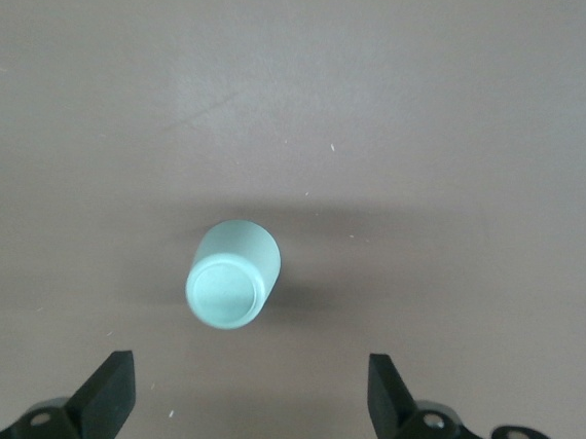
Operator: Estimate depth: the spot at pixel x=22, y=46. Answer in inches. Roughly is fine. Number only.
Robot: 13
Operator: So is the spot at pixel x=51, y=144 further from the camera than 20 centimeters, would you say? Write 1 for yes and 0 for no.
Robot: 1
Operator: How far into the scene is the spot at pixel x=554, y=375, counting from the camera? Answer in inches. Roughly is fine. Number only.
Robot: 15
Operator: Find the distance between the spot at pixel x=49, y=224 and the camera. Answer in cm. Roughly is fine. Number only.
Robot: 35
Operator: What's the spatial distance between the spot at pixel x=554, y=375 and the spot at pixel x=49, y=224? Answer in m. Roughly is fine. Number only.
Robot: 0.49
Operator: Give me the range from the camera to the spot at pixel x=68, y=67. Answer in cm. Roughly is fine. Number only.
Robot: 33
